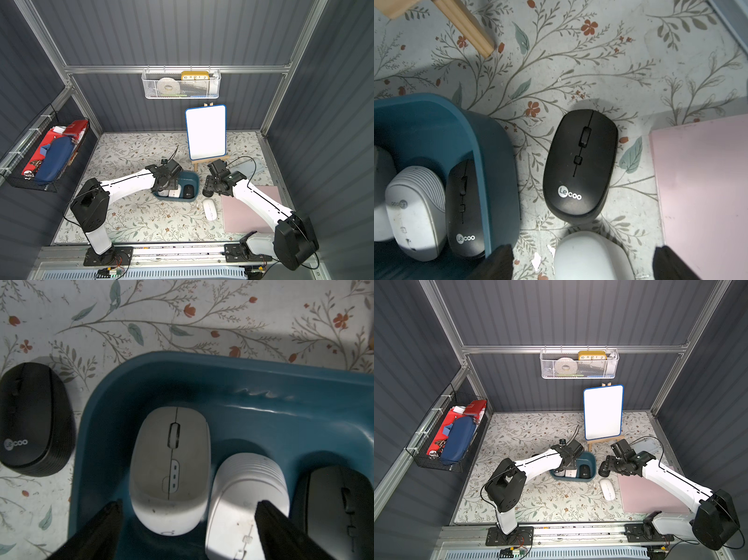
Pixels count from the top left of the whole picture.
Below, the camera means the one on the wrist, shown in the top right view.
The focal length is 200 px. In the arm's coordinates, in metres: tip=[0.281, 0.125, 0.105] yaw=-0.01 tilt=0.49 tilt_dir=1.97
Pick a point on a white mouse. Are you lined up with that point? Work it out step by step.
White mouse: at (595, 278)
Spot straight below the gripper: (605, 203)
Error right in the image ≈ -0.007 m
Error up in the image ≈ -0.056 m
Image right, in the arm's axes = (cos(yaw), sin(yaw)) = (cos(-0.01), sin(-0.01)) = (1.000, -0.010)
Image up, in the arm's axes = (-sin(yaw), cos(yaw)) = (0.010, 1.000)
Move = error right × image right + error up × image up = -0.007 × (1.000, -0.010) + (-0.056) × (0.010, 1.000) = (-0.008, -0.056) m
New position = tip + move = (0.281, 0.125) + (-0.008, -0.056) = (0.273, 0.069) m
Length of the move = √((-0.008)² + (-0.056)²) = 0.057 m
Lined up (within 0.02 m)? 0.057 ≥ 0.02, so no
